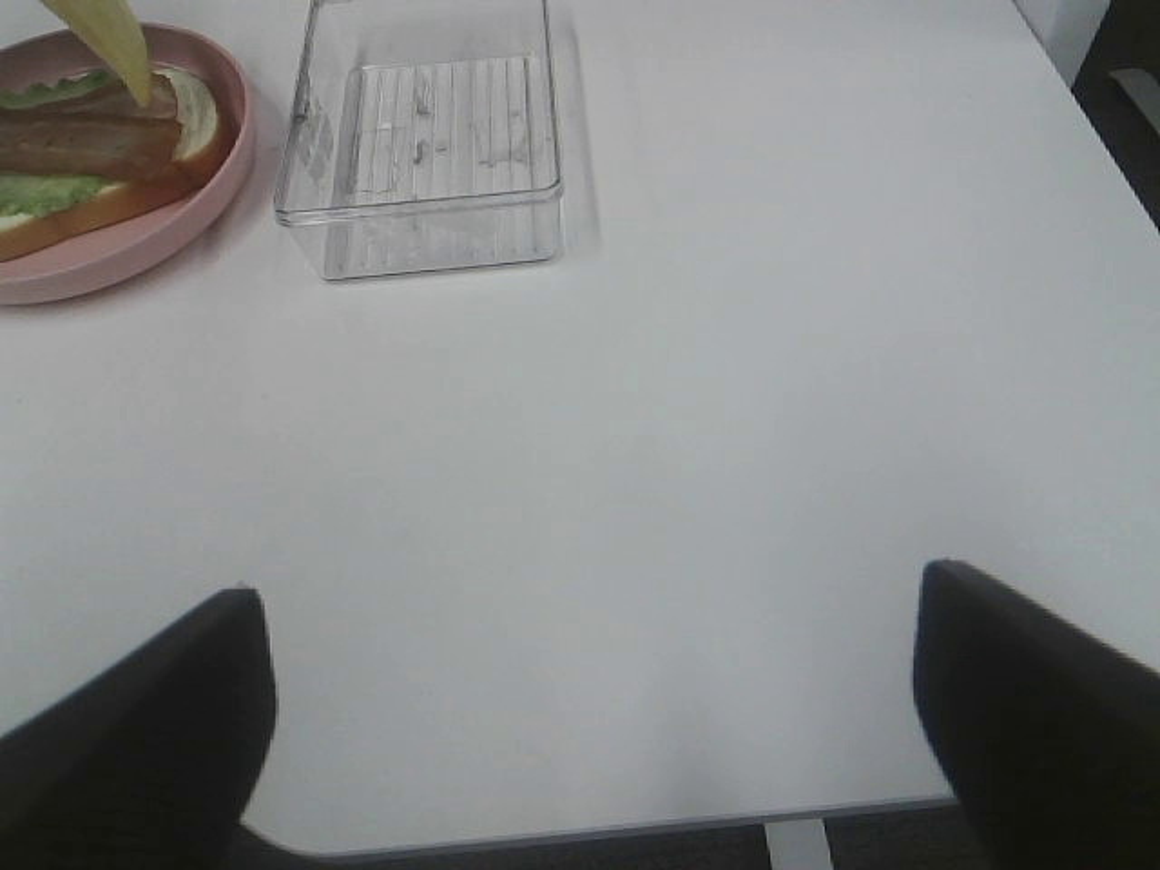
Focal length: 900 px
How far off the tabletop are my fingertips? 211 mm
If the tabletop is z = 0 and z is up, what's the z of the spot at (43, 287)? 20 mm
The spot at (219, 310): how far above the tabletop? 0 mm
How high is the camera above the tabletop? 328 mm
